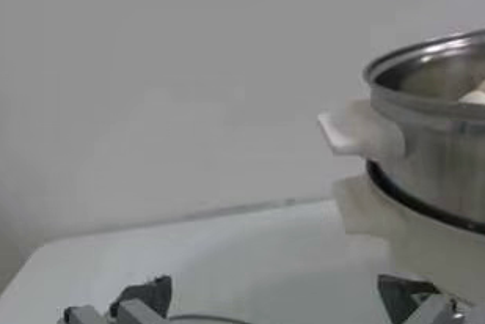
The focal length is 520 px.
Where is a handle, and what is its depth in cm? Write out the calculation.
Position in the image: (361, 134)
Edges: (329, 147), (394, 123)
Apparent size = sqrt((394 - 329)^2 + (147 - 123)^2) = 69 px
Physical size ≈ 4.2 cm
Distance = focal length * physical size / apparent size = 520 * 4.2 / 69 = 31.7 cm
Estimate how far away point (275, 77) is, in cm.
65.6
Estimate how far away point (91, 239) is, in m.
0.693
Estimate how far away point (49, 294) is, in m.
0.573
